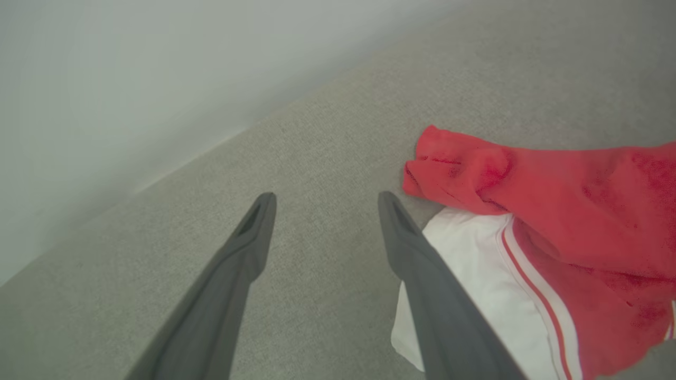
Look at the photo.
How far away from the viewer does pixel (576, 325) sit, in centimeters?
16.5 centimeters

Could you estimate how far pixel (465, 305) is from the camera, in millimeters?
62 millimeters

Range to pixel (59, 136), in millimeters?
346 millimeters

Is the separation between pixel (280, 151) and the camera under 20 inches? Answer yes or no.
Yes

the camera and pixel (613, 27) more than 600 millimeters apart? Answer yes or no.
No

